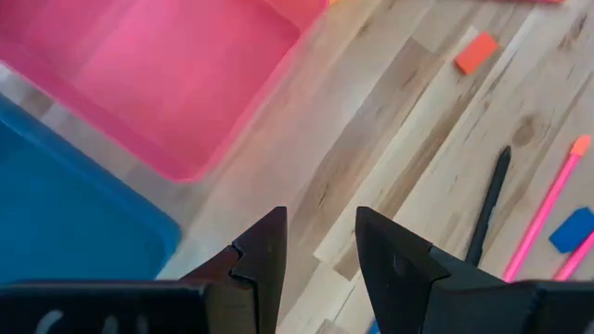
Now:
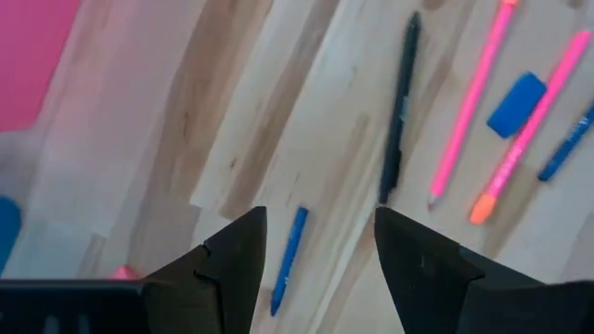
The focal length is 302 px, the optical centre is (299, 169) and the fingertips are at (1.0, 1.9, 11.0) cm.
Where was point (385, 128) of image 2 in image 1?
[472, 227]
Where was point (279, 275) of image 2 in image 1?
[369, 329]
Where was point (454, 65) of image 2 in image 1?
[528, 189]
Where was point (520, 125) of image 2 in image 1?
[575, 246]
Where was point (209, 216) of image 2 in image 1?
[325, 269]
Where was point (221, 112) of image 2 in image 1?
[353, 190]
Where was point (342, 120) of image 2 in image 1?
[440, 214]
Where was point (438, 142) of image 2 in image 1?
[510, 246]
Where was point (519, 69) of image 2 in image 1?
[578, 203]
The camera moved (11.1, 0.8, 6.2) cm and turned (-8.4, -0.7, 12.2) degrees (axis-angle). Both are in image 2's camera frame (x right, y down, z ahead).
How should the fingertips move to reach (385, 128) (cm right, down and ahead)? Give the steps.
In image 1: (472, 227)
Lens distortion: small
Without the rotation = (472, 227) rotated by (8.4, 0.7, -12.2) degrees = (479, 145)
Parallax in x = 479 − 385 = 94 px
Pixels from centre = 479 − 299 = 180 px
Depth = (focal length × move right − pixels from centre × move ahead) ÷ parallax = (302 × 11.1 − 180 × 6.2) ÷ 94 = (3352.2 − 1116) ÷ 94 = 2236.2 ÷ 94 = 23.8 cm
Right of the camera = (x − centre x) × depth ÷ focal length = (385 − 299) × 23.8 ÷ 302 = 6.8 cm
Down from the camera = (y − centre y) × depth ÷ focal length = (128 − 169) × 23.8 ÷ 302 = -3.2 cm
Offset = (right, down, depth) − fingertips = (6.8, -3.2, 23.8) − (1.0, 1.9, 11.0) = (5.8, -5.1, 12.8) cm
Between the fingers? no
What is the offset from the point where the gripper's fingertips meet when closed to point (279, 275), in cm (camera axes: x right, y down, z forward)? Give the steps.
In image 1: (369, 329)
Lens distortion: small
Without the rotation = (369, 329) rotated by (8.4, 0.7, -12.2) degrees = (395, 259)
Parallax in x = 395 − 279 = 116 px
Pixels from centre = 395 − 299 = 96 px
Depth = (focal length × move right − pixels from centre × move ahead) ÷ parallax = (302 × 11.1 − 96 × 6.2) ÷ 116 = (3352.2 − 595.2) ÷ 116 = 2757 ÷ 116 = 23.8 cm
Right of the camera = (x − centre x) × depth ÷ focal length = (279 − 299) × 23.8 ÷ 302 = -1.6 cm
Down from the camera = (y − centre y) × depth ÷ focal length = (275 − 169) × 23.8 ÷ 302 = 8.4 cm
Offset = (right, down, depth) − fingertips = (-1.6, 8.4, 23.8) − (1.0, 1.9, 11.0) = (-2.6, 6.5, 12.8) cm
Between the fingers? no
